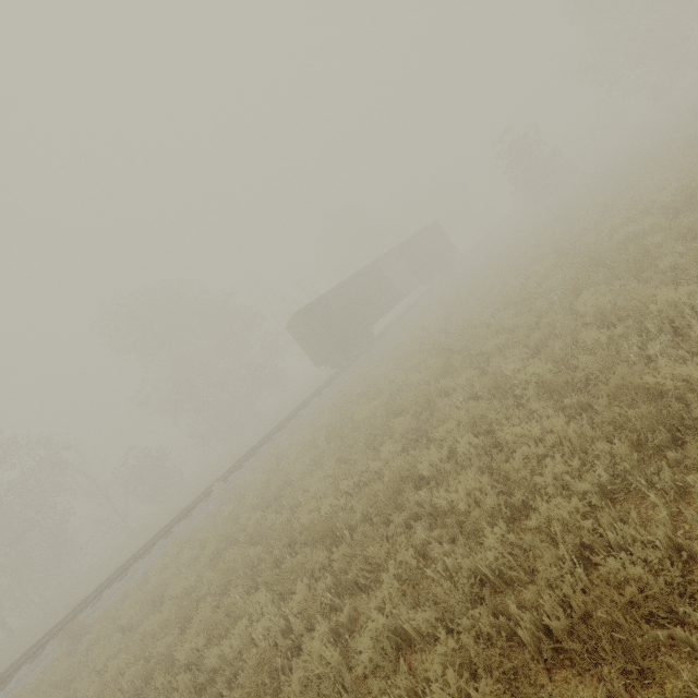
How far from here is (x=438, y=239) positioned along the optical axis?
32188mm

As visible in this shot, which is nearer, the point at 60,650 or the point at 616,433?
the point at 616,433

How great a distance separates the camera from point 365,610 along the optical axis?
4039 millimetres

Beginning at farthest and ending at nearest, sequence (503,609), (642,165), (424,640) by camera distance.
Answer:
(642,165) → (424,640) → (503,609)

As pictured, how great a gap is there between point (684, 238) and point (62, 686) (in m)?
17.6

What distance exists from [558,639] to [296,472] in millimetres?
8461

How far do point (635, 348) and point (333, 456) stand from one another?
282 inches

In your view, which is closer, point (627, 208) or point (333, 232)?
point (627, 208)

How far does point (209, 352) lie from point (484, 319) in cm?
3394

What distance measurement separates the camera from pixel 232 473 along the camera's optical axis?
17.3 m

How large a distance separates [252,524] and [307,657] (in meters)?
6.29

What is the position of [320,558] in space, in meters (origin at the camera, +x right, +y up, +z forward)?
(-0.47, -3.40, 5.66)

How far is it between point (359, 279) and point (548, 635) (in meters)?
23.2

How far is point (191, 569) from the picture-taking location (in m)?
9.55

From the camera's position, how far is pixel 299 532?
293 inches

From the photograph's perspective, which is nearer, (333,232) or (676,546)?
(676,546)

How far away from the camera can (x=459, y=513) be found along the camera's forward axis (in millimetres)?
4730

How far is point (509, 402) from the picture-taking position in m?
5.54

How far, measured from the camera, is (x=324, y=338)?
73.2 feet

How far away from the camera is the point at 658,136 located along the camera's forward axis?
64.7 feet

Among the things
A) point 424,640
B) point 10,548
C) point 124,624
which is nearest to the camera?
point 424,640
